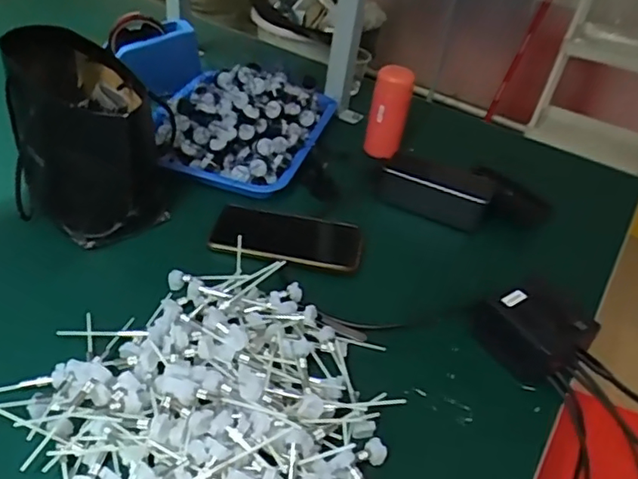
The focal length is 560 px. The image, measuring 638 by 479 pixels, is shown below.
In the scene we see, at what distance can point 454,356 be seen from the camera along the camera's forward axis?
1.792 ft

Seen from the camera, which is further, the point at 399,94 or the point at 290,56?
the point at 290,56

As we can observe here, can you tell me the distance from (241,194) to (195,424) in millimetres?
347

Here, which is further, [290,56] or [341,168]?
[290,56]

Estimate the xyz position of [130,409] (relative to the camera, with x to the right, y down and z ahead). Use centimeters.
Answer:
(-14.6, 13.1, 42.6)

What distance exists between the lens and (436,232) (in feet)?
2.36

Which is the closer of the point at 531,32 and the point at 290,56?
the point at 290,56

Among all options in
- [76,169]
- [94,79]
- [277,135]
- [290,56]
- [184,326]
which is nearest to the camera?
[184,326]

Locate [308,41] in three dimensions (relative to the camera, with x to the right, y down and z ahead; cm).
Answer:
(-4.0, -72.9, 206.9)

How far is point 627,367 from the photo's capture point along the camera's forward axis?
179.4 centimetres

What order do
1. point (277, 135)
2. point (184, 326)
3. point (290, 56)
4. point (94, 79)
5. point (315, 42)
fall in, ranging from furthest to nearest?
point (315, 42)
point (290, 56)
point (277, 135)
point (94, 79)
point (184, 326)

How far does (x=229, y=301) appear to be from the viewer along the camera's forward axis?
514 mm

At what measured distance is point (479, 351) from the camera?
1.792 ft

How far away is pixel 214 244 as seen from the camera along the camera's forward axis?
0.61 meters

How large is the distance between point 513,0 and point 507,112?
49.7 centimetres

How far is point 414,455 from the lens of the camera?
44.5 centimetres

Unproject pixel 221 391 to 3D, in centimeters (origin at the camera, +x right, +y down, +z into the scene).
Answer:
(-7.4, 11.5, 42.2)

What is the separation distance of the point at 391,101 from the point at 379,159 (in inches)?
3.34

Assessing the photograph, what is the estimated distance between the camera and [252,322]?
50.4 centimetres

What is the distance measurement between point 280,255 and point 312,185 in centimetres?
14.8

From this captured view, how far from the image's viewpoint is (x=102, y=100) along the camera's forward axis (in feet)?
1.96

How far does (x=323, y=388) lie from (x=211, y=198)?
0.31 metres

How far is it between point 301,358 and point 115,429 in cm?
16.1
